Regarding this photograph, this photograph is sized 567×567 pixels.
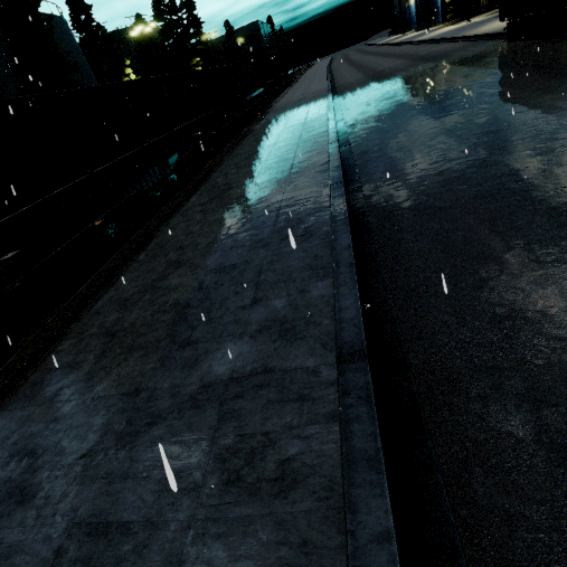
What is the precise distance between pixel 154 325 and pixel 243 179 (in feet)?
26.6

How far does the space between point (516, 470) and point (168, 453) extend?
3.03 metres

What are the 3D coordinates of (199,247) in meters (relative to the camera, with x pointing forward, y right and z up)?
(8.21, -1.96, 0.84)

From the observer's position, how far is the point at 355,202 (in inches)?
317

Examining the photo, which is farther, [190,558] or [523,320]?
[523,320]

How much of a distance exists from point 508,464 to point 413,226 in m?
4.39

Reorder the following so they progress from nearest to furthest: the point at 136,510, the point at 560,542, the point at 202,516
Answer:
the point at 560,542
the point at 202,516
the point at 136,510

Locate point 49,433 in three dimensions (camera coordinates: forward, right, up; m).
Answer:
(4.36, -2.93, -1.87)

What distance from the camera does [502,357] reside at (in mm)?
3691

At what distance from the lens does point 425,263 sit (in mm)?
5430

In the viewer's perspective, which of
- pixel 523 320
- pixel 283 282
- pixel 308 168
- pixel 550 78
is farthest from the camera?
pixel 550 78

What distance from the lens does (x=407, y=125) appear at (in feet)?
41.4

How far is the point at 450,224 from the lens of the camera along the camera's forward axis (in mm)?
6161

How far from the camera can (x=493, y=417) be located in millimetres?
3210

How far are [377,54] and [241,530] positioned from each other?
65771 mm

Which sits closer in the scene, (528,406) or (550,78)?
(528,406)

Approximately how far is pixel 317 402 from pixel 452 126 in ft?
34.1

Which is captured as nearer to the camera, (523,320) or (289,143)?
(523,320)

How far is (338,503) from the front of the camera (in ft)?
8.93

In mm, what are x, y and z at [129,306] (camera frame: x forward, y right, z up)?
(6712, -2966, -442)

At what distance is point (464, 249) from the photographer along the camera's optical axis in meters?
5.42

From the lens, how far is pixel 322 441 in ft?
10.5

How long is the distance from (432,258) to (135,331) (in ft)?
15.9
